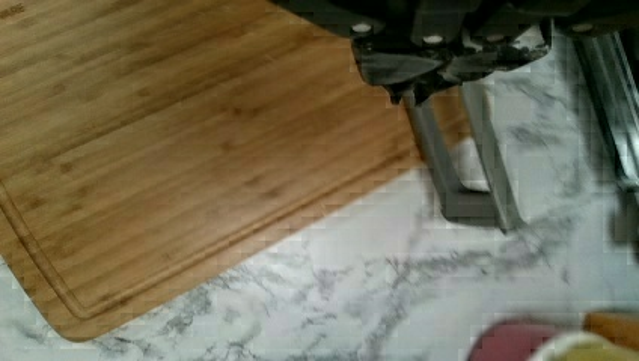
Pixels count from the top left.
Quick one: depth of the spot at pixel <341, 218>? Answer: 409 millimetres.
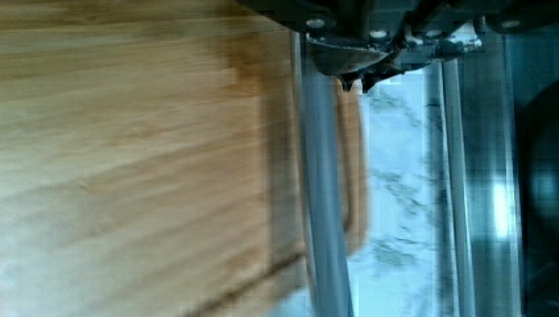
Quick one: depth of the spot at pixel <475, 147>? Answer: 310 millimetres.
